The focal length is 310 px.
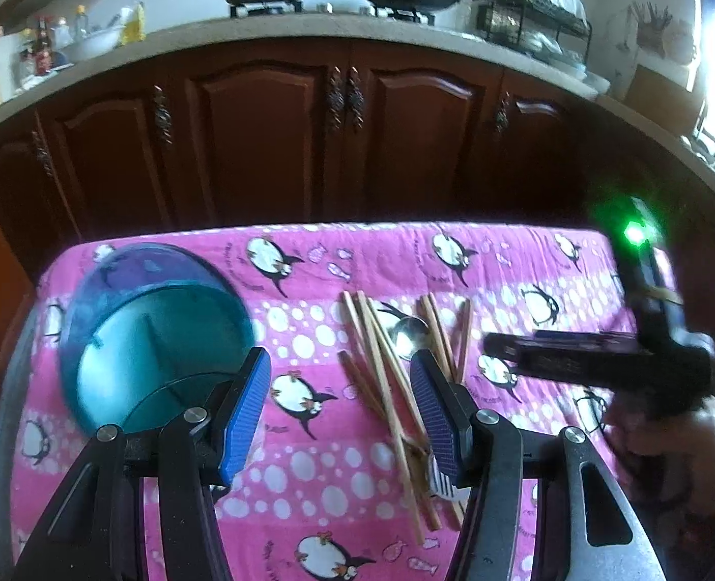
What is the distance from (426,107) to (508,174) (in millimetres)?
354

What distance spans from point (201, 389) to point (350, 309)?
0.180m

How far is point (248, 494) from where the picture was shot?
18.8 cm

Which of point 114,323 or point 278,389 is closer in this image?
point 114,323

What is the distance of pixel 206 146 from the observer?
0.612m

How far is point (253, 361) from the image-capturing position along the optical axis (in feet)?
0.352

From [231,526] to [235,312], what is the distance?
0.163 meters

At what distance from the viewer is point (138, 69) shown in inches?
16.48

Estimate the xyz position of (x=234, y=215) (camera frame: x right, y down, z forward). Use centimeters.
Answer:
(-32.3, -19.7, 76.8)

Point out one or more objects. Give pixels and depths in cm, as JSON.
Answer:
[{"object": "wooden chopsticks", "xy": [384, 382], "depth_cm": 26.1}, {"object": "pink penguin-print cloth", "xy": [322, 463], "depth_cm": 21.3}, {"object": "dark blurred bar", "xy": [593, 356], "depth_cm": 12.2}, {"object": "grey counter", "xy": [190, 40], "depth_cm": 40.7}, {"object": "metal spoon", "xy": [407, 336], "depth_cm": 29.8}, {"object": "tilted cup", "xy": [139, 336], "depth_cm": 16.6}]

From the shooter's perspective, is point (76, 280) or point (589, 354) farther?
point (76, 280)

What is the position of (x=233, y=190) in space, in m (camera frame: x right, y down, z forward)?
(-0.309, -0.250, 0.717)

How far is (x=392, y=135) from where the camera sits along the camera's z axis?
0.692 metres

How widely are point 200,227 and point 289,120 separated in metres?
0.381

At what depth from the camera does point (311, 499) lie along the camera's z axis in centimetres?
19.3

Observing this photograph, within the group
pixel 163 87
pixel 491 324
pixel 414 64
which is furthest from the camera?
pixel 414 64

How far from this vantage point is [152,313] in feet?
0.558

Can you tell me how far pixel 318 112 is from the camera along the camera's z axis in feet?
2.029
